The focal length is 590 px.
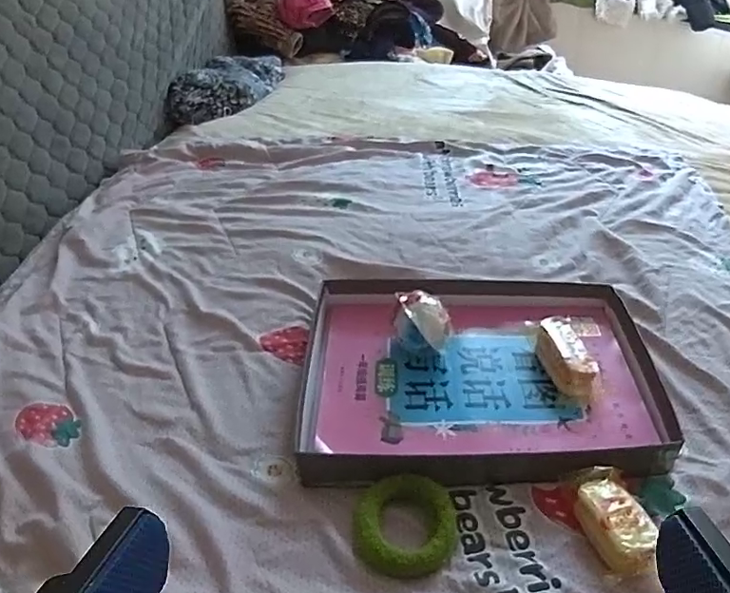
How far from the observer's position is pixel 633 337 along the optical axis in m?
0.526

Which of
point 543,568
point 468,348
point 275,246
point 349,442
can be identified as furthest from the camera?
point 275,246

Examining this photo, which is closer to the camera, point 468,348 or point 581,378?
point 581,378

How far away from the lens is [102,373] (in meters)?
0.530

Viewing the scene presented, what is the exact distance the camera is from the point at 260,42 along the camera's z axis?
67.84 inches

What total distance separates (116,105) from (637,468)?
1.099 m

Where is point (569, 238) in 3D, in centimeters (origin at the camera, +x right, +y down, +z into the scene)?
(25.8, -7.7, 71.2)

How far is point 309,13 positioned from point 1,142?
122.0 centimetres

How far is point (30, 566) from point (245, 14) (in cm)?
174.0

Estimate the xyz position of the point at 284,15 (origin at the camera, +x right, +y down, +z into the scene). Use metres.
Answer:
(-0.268, -0.893, 1.709)

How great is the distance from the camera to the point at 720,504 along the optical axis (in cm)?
37.7

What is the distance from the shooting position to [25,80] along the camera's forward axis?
0.784 m

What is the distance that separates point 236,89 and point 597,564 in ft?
4.073

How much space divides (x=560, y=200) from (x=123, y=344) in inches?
24.17

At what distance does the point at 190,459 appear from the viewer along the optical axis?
17.42 inches

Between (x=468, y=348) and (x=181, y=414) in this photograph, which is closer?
(x=181, y=414)

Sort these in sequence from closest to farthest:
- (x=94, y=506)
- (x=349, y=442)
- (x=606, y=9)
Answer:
(x=94, y=506) < (x=349, y=442) < (x=606, y=9)

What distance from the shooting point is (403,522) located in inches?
15.71

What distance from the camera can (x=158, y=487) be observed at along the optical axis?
0.416m

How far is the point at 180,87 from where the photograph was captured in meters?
1.291

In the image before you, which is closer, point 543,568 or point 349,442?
point 543,568

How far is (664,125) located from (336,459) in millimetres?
1233

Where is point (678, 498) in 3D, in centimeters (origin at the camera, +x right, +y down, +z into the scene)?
(24.3, 15.5, 39.2)
